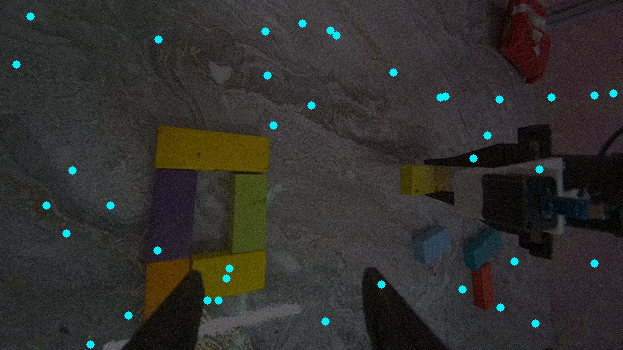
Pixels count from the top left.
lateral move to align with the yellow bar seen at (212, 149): left by 5.7 cm
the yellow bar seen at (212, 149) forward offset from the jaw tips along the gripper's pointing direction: 11.2 cm
